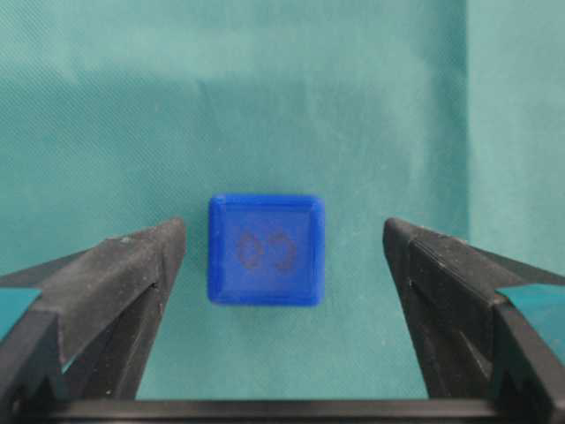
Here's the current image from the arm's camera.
Operator: How wide does the blue block at [266, 238] measure? [centimeters]
Robot: 3.7cm
